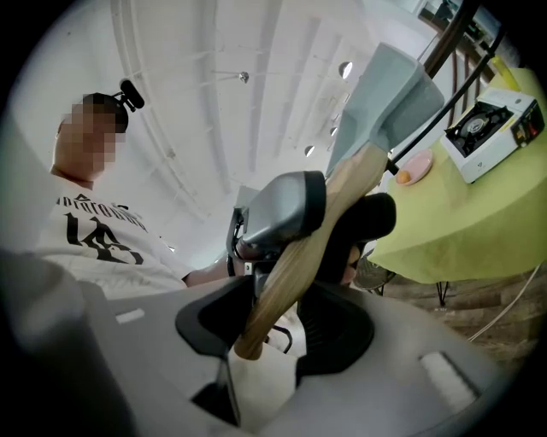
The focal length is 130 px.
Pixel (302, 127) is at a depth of 18 ft.
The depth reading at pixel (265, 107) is 11 ft.
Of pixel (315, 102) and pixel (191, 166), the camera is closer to pixel (191, 166).
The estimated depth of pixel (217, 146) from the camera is 10 ft.
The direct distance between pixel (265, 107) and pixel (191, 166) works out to 9 ft.
